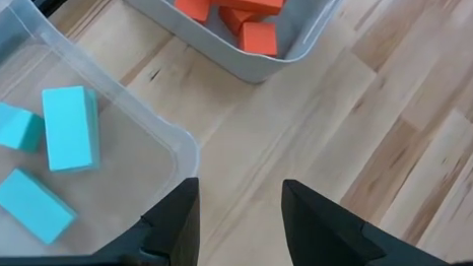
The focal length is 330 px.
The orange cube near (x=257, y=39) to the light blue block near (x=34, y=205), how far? 229 mm
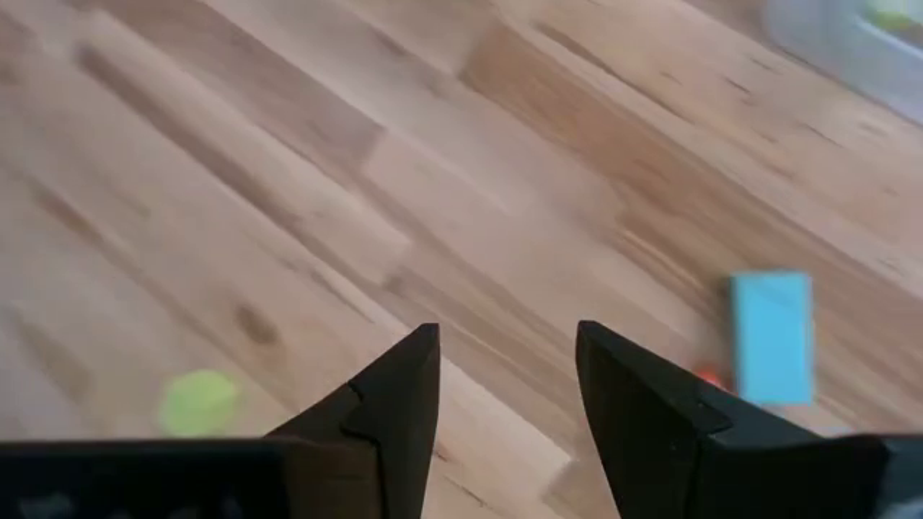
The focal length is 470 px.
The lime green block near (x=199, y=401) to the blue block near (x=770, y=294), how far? 351 mm
